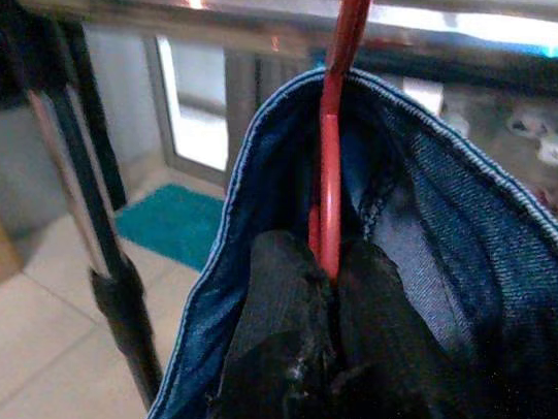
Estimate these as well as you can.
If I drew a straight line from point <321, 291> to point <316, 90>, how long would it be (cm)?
5.0 centimetres
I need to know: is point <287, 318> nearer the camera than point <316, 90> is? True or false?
true
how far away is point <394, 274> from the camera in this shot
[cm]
7.5 centimetres
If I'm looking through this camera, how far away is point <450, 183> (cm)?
9.3 centimetres
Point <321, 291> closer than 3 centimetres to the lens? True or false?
false
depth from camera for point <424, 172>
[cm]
9.8 centimetres
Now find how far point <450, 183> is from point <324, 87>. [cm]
3.5 centimetres
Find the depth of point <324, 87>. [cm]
9.1 centimetres
